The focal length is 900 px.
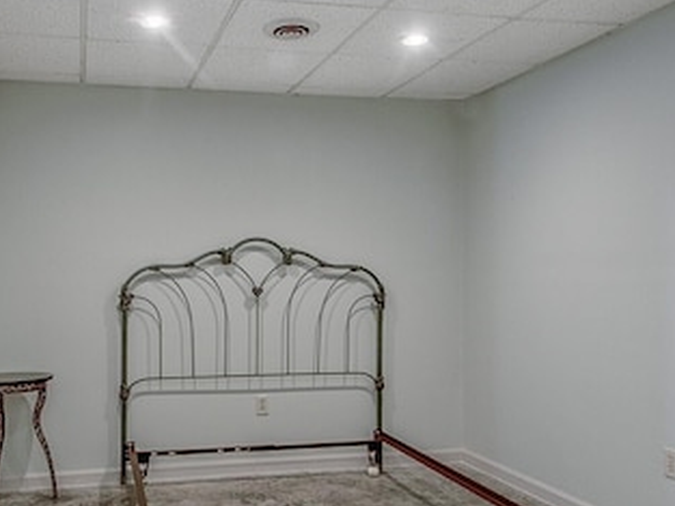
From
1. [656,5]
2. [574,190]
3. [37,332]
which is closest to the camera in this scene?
[656,5]

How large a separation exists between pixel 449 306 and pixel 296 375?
104 cm

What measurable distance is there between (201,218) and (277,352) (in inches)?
34.8

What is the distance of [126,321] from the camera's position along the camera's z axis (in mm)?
5143

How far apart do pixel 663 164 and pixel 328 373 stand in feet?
8.29

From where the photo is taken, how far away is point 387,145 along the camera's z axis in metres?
5.55

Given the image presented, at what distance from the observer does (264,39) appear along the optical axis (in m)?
4.15

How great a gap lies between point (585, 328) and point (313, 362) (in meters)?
1.85

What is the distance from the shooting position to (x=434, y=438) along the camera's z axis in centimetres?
554

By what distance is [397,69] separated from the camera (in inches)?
186

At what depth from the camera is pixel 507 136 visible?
500 centimetres

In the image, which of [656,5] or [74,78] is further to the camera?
[74,78]

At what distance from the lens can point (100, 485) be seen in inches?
199

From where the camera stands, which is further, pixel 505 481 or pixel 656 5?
pixel 505 481

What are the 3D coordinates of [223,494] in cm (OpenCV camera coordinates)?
(-61, 129, 481)

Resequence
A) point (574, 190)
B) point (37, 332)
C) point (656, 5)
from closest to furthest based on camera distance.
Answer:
point (656, 5), point (574, 190), point (37, 332)

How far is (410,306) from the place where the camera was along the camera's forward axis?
554cm

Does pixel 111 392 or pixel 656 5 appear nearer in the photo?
pixel 656 5

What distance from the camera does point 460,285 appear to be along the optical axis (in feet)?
18.4

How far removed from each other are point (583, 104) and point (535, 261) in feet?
2.83

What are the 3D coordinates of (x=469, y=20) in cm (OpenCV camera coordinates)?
(55, -96, 380)

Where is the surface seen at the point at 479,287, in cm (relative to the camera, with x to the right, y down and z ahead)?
(85, 21, 536)

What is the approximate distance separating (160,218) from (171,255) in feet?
0.70
